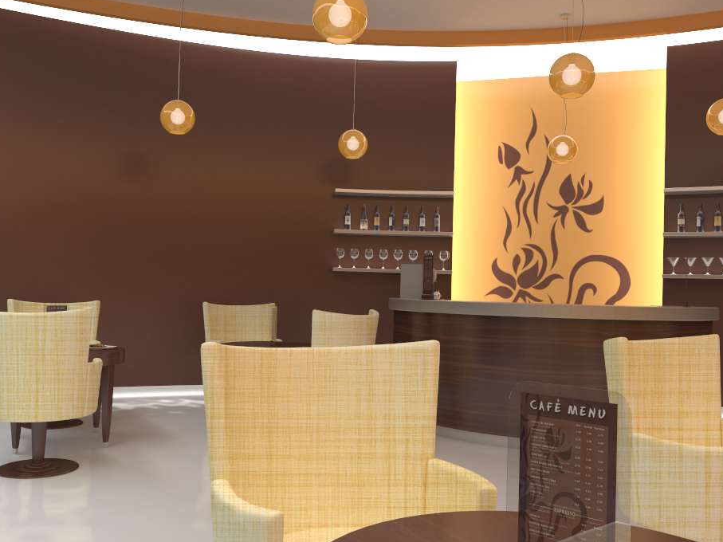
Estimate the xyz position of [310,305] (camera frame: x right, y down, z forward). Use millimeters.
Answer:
(-574, 390, 7935)

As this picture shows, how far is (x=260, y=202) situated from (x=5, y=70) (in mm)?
2801

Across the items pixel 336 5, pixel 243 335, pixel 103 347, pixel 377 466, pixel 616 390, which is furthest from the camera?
pixel 243 335

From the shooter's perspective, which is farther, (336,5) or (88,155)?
(88,155)

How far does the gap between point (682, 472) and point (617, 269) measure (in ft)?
20.3

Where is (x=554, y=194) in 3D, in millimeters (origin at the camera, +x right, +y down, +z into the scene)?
(2294, -914, 8452)

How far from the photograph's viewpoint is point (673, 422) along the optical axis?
295 cm

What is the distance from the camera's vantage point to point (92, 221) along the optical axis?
23.5 ft

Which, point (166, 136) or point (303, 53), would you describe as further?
point (303, 53)

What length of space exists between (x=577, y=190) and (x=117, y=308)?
536cm

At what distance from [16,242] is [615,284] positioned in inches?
255

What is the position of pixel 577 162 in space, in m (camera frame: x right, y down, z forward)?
(2.55, -1.27, 8.39)

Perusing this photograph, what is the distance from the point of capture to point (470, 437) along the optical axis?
554 centimetres

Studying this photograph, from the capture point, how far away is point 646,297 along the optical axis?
26.7ft

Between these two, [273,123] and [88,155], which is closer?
[88,155]

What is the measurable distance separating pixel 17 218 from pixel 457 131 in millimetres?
5112

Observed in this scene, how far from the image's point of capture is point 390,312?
8010 millimetres

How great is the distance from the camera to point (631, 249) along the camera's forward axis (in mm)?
8191

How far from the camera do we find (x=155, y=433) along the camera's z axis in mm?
5492

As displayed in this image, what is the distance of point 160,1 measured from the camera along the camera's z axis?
7.05 m

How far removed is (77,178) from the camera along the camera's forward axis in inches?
280

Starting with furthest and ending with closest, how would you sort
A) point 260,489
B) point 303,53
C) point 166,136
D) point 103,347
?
point 303,53
point 166,136
point 103,347
point 260,489

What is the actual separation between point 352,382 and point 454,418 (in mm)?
3636
